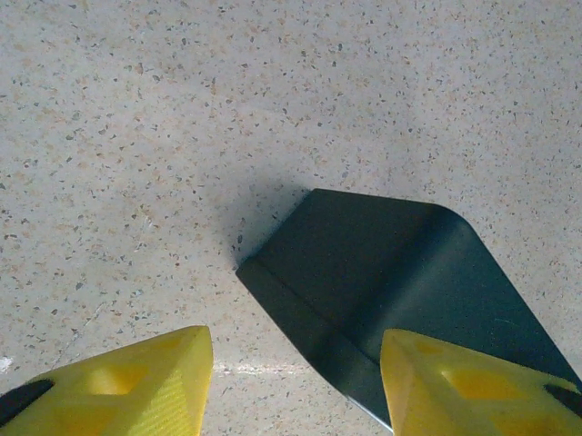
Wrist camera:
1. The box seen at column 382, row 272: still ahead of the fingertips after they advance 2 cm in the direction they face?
Yes
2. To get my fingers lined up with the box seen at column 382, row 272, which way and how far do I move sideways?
Right by 1.2 in
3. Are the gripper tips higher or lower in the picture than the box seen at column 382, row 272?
Lower
